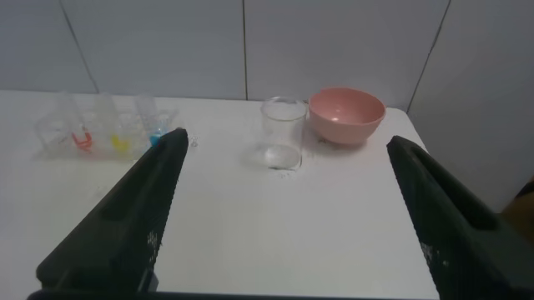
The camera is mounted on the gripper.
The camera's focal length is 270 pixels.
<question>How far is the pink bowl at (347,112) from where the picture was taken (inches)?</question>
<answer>22.8 in</answer>
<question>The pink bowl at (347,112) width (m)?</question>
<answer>0.146 m</answer>
